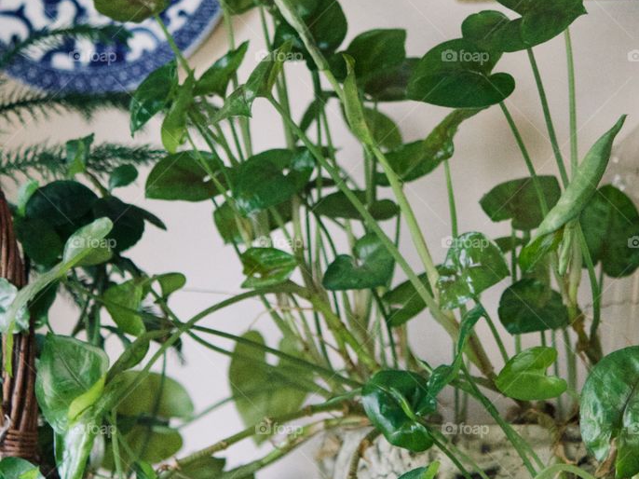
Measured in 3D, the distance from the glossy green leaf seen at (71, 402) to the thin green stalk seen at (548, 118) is 309 mm.
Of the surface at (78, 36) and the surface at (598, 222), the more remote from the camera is the surface at (78, 36).
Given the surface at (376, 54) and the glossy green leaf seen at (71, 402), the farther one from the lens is the surface at (376, 54).
